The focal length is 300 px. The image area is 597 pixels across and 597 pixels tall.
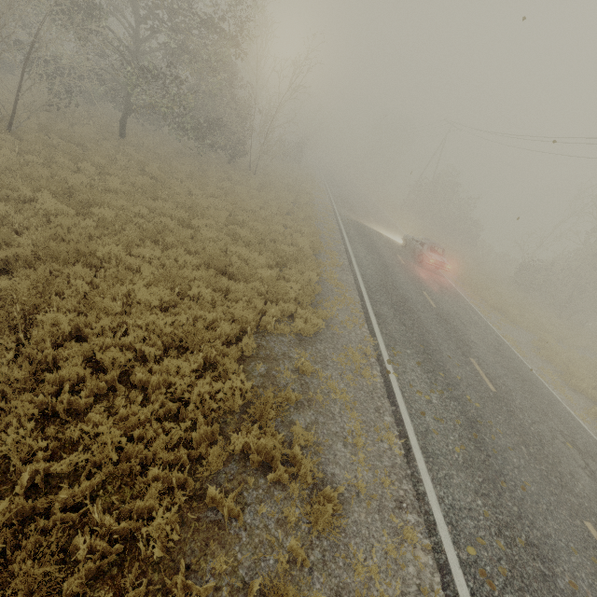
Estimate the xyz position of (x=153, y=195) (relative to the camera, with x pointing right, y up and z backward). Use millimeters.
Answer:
(-5865, 4168, -12070)

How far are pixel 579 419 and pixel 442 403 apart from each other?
21.7 ft

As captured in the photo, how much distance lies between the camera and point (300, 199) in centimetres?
2234

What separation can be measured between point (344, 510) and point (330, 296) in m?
7.19

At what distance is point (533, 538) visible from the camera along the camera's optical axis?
5.28 metres

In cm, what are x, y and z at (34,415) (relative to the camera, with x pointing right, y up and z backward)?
(-386, -172, -438)

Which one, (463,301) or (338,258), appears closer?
(338,258)

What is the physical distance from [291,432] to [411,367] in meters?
4.57

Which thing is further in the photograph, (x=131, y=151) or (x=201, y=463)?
(x=131, y=151)

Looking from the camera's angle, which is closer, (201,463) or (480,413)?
(201,463)

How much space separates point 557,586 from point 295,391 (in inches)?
204

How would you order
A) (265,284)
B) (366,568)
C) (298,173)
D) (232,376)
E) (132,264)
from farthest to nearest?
1. (298,173)
2. (265,284)
3. (132,264)
4. (232,376)
5. (366,568)

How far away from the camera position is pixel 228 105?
21.6 metres

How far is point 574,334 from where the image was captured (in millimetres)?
19156

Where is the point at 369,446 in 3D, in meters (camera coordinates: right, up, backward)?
(1.42, -2.95, -5.95)

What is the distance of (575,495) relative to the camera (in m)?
6.56

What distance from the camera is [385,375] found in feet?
26.2

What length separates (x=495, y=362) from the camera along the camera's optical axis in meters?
10.9

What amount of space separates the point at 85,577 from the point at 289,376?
4.28m

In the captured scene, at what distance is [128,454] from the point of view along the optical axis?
4254 mm

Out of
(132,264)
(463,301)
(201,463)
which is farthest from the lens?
(463,301)

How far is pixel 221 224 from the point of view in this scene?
12383 millimetres
